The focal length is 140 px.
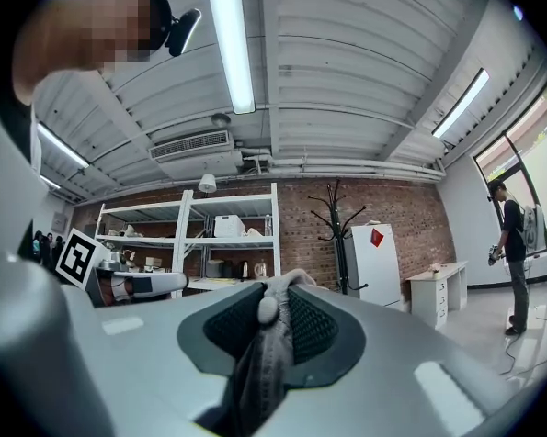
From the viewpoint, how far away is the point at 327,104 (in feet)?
4.224

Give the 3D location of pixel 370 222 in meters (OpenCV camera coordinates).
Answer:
(0.987, 0.045, 1.235)

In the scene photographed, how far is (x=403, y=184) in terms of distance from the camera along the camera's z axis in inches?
81.08

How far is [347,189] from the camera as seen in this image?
206.8 cm

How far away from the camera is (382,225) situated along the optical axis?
1.256 m

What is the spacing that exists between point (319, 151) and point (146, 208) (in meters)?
2.657

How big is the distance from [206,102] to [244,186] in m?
1.288

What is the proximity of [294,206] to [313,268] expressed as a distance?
916 millimetres

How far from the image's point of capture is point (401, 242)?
1.734 meters

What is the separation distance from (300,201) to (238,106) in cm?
145.7

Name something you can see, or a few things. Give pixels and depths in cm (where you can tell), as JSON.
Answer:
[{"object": "cap", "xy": [268, 345]}, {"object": "coat rack", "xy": [336, 235], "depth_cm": 82.9}]

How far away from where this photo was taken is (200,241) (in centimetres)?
123.3

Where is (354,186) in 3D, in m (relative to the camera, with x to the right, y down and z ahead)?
(1.346, -0.526, 2.081)

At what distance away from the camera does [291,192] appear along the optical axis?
2096 mm

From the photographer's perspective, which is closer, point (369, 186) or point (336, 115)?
point (336, 115)

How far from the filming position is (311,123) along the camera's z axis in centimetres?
157.7

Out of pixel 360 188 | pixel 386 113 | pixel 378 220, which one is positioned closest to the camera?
pixel 386 113

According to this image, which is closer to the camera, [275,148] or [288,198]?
[275,148]
